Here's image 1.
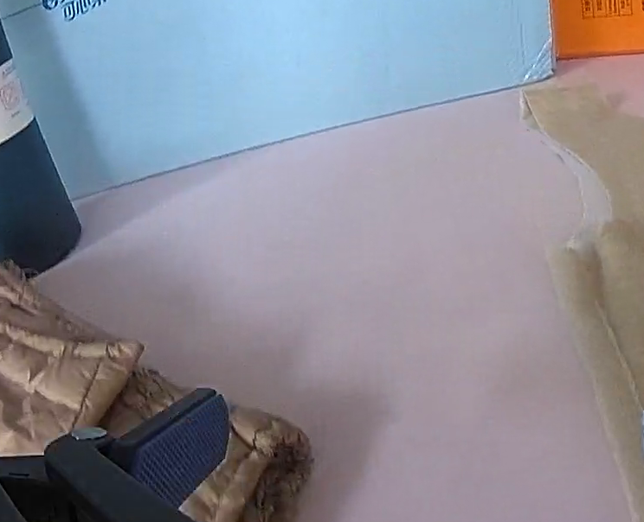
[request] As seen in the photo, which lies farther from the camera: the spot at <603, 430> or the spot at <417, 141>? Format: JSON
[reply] {"result": "spot at <417, 141>"}
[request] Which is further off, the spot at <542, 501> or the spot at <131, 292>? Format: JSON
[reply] {"result": "spot at <131, 292>"}
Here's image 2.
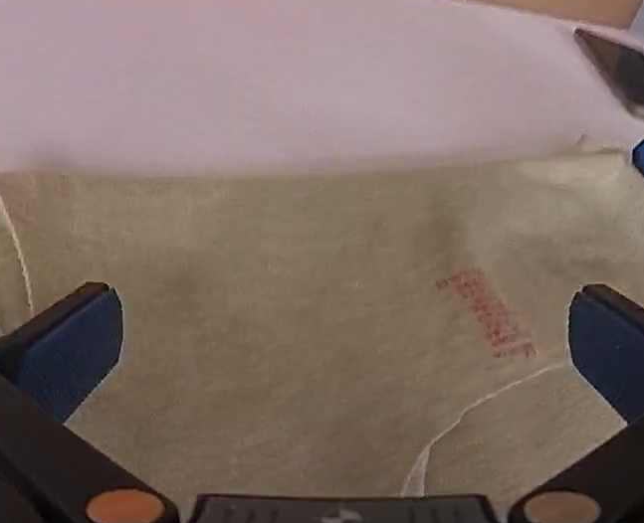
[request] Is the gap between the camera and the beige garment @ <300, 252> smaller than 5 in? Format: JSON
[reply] {"result": false}
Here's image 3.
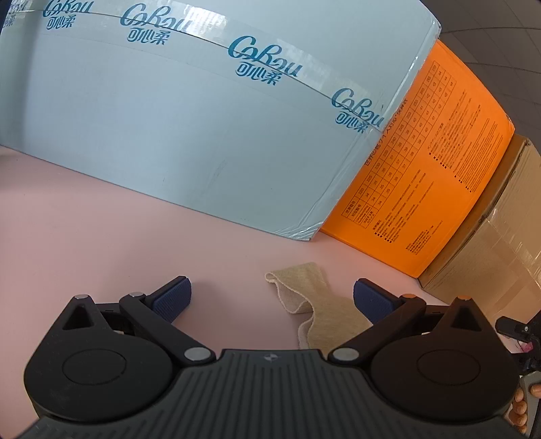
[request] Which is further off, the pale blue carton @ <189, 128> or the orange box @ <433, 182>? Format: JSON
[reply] {"result": "orange box"}
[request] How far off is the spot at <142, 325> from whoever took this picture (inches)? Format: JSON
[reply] {"result_in": 2.8}
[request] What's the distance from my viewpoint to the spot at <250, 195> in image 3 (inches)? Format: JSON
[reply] {"result_in": 7.2}
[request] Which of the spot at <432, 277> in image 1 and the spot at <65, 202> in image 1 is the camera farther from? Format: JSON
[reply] {"result": "spot at <65, 202> in image 1"}
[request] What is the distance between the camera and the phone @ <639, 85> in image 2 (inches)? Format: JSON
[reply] {"result_in": 20.0}
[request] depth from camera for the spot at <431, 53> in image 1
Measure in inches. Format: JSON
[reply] {"result_in": 16.1}
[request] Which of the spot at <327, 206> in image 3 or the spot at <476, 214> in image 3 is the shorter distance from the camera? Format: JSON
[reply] {"result": "spot at <327, 206> in image 3"}
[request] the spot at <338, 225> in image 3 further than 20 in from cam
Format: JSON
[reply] {"result": false}
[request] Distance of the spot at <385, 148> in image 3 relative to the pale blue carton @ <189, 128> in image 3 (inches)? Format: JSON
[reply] {"result_in": 7.5}
